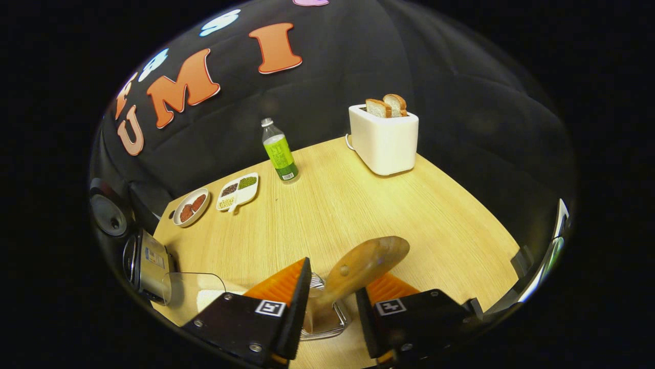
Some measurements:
Estimate how far from the lens the green bottle at (279, 150) is. Tell me briefly.
Somewhere near 40.0 cm.
depth of the wooden table at (358, 215)
Tell me briefly.
33.2 cm from the camera.
Now find how far the green bottle at (279, 150) is from the white toaster at (383, 138). Tell me briefly.
Around 25.6 cm.
